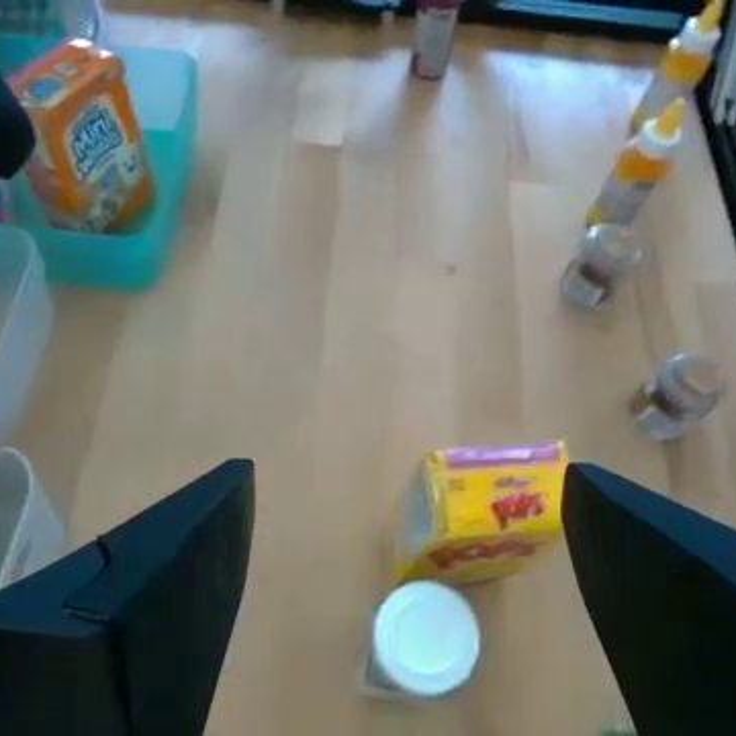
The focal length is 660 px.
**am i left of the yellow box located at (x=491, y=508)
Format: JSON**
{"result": true}

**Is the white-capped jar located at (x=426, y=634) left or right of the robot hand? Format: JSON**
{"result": "right"}

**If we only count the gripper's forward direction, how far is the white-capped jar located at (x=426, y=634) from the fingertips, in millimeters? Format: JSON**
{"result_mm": 126}

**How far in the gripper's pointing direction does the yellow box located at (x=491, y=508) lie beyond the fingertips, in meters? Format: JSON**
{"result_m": 0.153}

